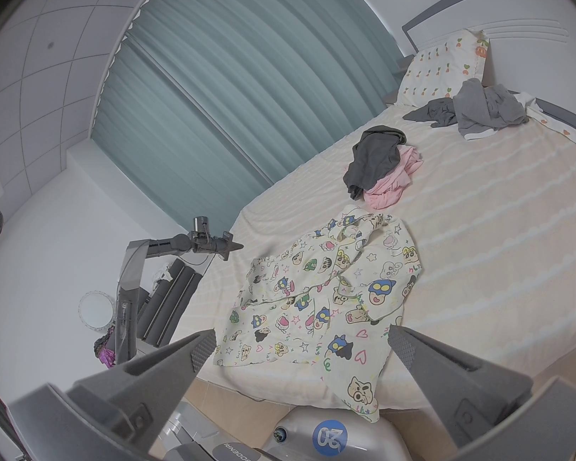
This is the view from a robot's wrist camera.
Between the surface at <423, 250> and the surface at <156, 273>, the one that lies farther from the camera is the surface at <156, 273>.
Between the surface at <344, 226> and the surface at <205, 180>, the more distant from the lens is the surface at <205, 180>.
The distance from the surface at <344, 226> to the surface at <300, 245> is 19 cm.
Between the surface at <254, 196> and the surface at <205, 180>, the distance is 62 cm.
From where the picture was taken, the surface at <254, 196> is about 209 cm away.
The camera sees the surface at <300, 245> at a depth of 62 cm.
